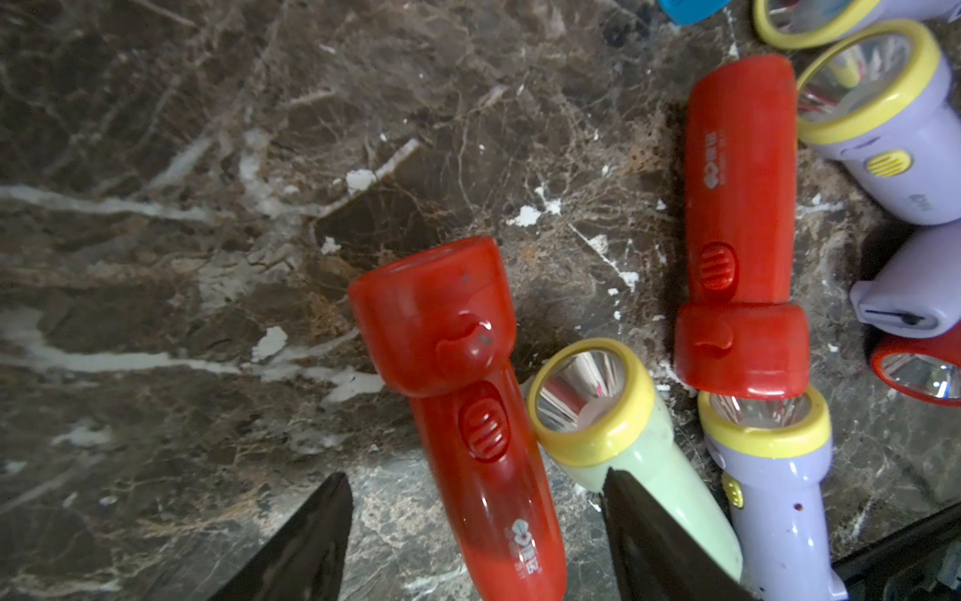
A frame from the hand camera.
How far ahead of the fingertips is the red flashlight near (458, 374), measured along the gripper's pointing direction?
About 0.8 cm
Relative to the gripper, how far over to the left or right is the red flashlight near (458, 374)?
0.5 cm to the left
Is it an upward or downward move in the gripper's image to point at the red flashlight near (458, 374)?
Up
